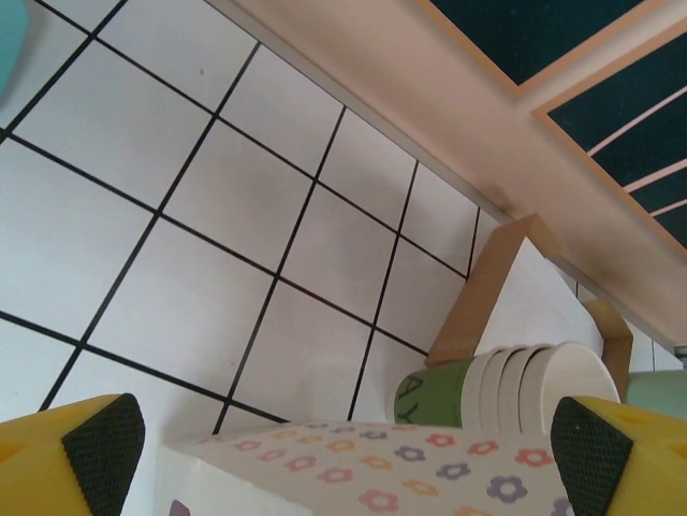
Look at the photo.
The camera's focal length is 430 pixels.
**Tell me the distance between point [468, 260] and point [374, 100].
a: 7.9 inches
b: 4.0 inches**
a

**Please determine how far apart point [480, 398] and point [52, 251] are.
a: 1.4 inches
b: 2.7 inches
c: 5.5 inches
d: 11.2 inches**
d

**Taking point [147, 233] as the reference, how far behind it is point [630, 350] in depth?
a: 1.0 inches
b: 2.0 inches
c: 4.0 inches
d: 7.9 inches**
d

